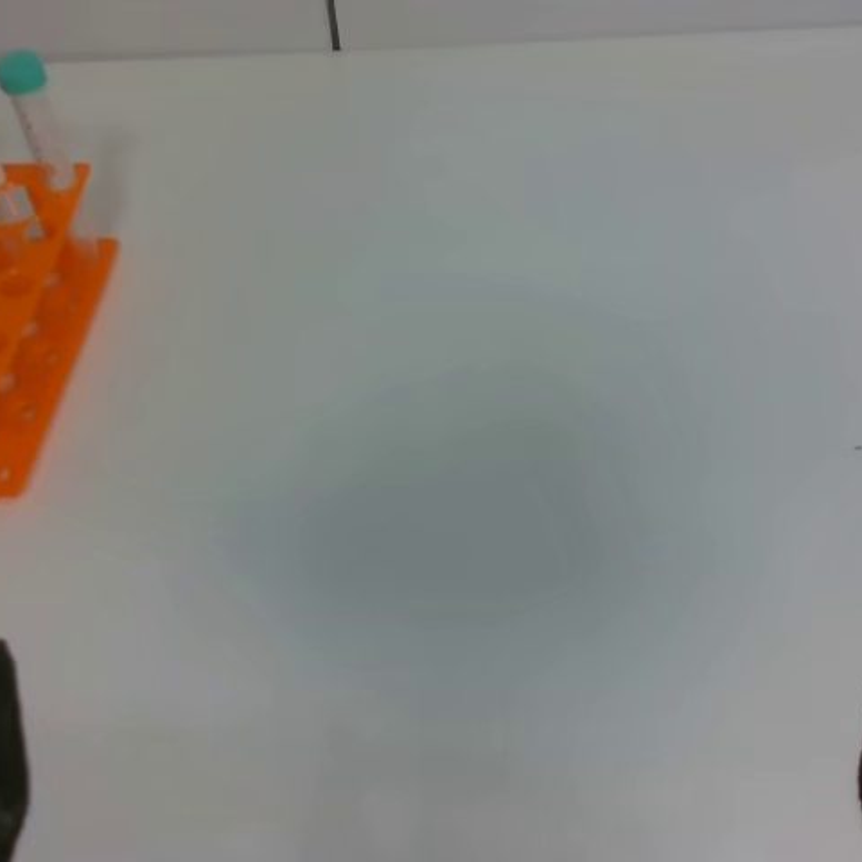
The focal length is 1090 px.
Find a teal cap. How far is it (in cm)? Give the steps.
Pixel: (20, 72)
Opposite edges: (13, 53), (27, 94)
Apparent span = sqrt((27 - 13)^2 + (94 - 53)^2) = 43 px
True span: about 1.9 cm
Depth = focal length * true span / apparent span = 1090 * 1.9 / 43 = 48.2 cm
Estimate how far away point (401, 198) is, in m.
0.580
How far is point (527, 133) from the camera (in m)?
0.611
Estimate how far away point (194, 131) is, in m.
0.628
